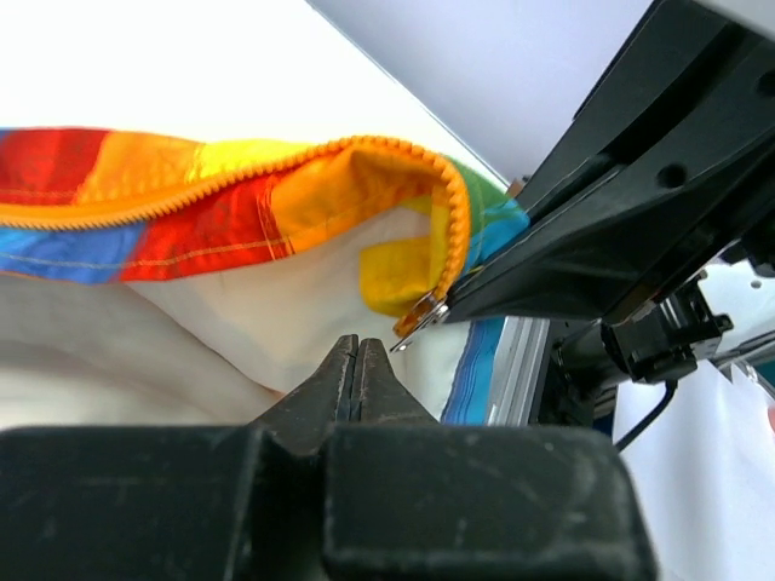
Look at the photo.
Scanning the photo from left to right, which object comes up first: the zipper slider at [429, 311] or the curled orange zipper teeth at [103, 214]?

the curled orange zipper teeth

When the zipper slider at [429, 311] is spotted after the curled orange zipper teeth at [103, 214] during a straight side-to-side glance across the photo, toward which side, right or left, is the glance moving?

right

